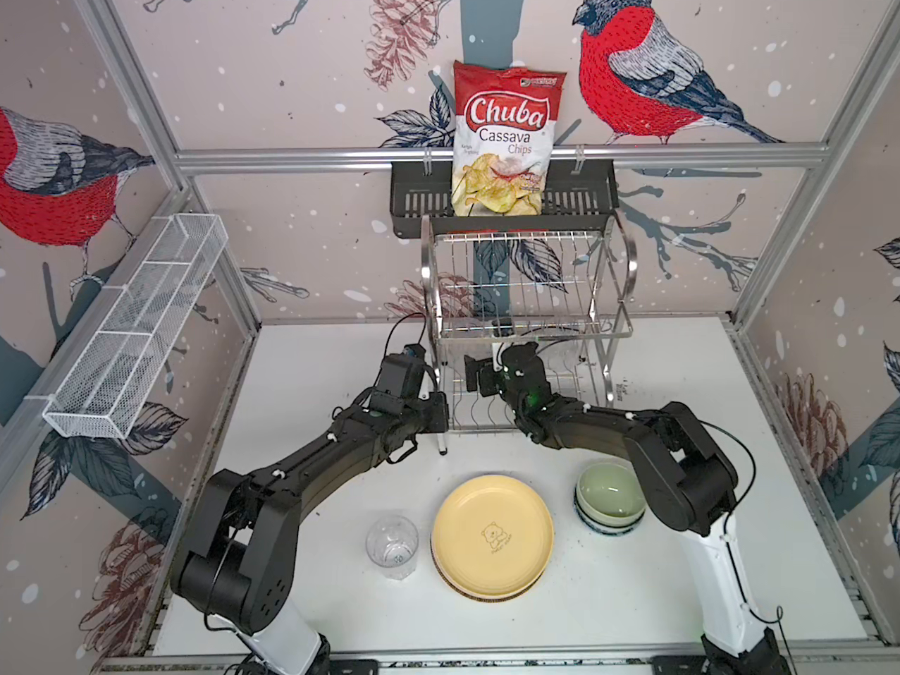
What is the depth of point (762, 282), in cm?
117.9
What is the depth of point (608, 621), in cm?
81.3
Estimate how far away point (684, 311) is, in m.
1.275
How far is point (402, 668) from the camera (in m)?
0.777
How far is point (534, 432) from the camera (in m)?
0.791
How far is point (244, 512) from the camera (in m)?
0.506
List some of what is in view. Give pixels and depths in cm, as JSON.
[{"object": "blue white patterned bowl", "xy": [610, 530], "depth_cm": 83.2}, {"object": "yellow plate", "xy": [492, 537], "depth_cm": 86.2}]
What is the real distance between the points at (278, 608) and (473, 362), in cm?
53.0
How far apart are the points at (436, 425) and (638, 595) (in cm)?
43.2
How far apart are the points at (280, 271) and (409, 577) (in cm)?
73.4
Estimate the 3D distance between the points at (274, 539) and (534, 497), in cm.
51.3
